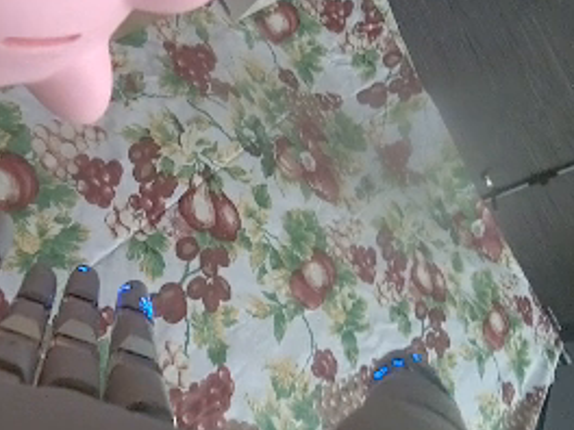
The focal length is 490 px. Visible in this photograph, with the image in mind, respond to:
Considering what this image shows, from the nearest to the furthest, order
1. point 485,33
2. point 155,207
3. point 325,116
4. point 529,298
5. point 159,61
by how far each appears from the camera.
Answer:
point 155,207 < point 159,61 < point 325,116 < point 529,298 < point 485,33

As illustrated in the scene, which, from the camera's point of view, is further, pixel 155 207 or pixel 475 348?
pixel 475 348

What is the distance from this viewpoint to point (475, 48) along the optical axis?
1963 mm

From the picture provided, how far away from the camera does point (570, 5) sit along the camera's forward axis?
1.873m

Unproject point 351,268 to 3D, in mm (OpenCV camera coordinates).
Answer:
(81, 72, 743)

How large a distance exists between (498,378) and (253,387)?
1.699ft

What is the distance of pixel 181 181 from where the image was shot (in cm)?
57.5

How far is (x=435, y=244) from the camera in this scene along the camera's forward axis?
3.030 ft

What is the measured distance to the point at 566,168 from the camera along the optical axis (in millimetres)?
2054

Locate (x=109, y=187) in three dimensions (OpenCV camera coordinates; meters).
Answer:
(-0.189, -0.029, 0.498)

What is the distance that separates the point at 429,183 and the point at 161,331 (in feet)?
2.047

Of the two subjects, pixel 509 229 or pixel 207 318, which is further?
pixel 509 229

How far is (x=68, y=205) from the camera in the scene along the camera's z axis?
1.494 ft

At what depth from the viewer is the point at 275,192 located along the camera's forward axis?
0.685 meters

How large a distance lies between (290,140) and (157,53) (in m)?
0.228

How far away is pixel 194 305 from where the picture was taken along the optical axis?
52.7 centimetres

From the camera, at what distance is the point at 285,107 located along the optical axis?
77.1cm

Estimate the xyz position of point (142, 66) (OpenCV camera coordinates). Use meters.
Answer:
(-0.179, -0.171, 0.595)

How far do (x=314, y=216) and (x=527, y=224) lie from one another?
165.9cm

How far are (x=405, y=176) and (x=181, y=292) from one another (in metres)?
0.526

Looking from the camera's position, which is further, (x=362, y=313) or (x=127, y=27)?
(x=362, y=313)

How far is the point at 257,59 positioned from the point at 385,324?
1.323 ft

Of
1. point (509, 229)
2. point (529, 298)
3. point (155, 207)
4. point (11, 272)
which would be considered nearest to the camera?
point (11, 272)
